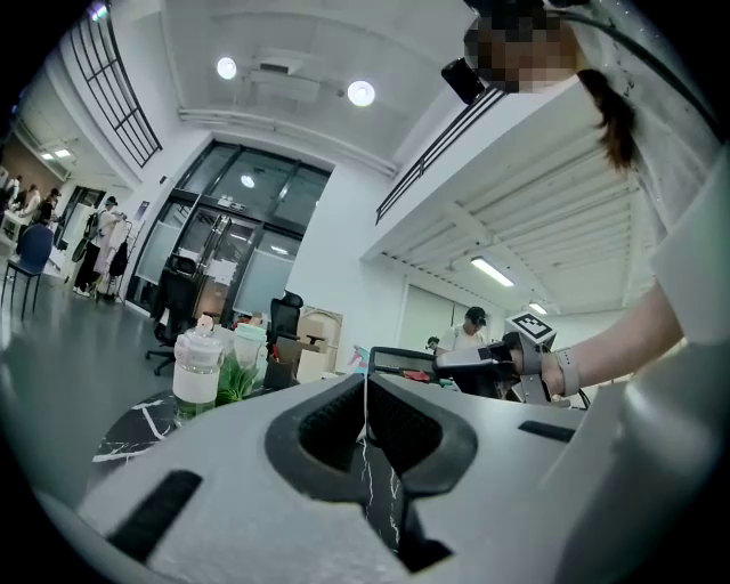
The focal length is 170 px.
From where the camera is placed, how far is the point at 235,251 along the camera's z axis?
2.896 metres

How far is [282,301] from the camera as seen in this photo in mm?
1847

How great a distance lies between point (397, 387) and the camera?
89 mm

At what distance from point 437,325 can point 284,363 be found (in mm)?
3937

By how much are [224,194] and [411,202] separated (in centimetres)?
387.5

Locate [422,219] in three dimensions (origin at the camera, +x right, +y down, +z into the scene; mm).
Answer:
(691, -879, 1973)

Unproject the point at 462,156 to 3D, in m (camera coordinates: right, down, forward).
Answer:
(0.849, -1.187, 1.176)

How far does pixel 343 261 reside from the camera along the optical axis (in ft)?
10.843

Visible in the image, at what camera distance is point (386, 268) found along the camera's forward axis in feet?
11.805

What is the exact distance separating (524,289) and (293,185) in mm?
5887

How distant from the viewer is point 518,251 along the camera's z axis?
2.237 meters

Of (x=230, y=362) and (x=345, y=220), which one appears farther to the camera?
(x=345, y=220)

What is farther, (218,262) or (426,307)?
(426,307)

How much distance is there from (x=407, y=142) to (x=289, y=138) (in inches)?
108.85

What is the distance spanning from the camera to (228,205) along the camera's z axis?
111.33 inches

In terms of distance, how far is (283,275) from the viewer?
318.8 cm
